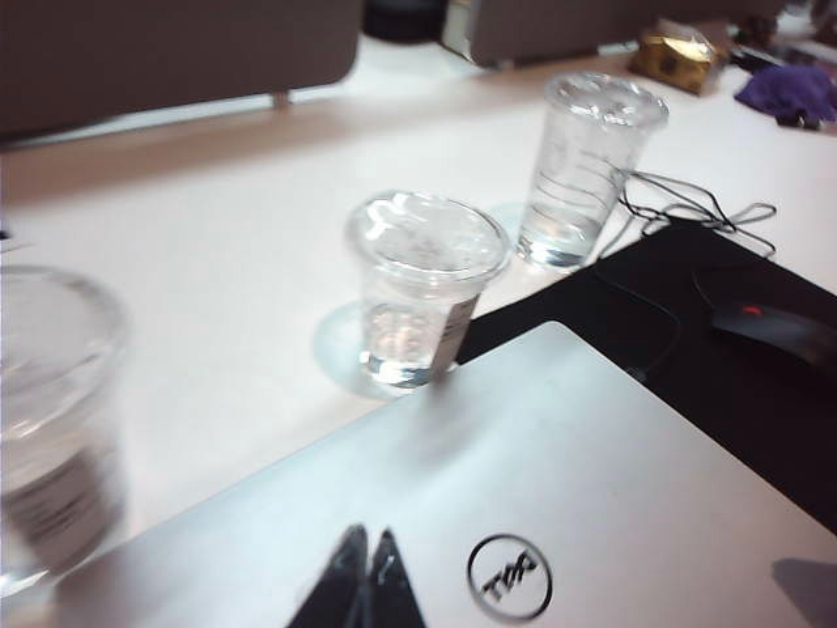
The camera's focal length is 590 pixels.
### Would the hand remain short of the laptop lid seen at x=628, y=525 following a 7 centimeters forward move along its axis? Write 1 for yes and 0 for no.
1

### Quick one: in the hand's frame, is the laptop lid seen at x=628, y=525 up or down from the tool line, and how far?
The gripper should go 16.3 centimeters down.

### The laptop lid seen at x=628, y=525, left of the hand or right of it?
Looks like right.

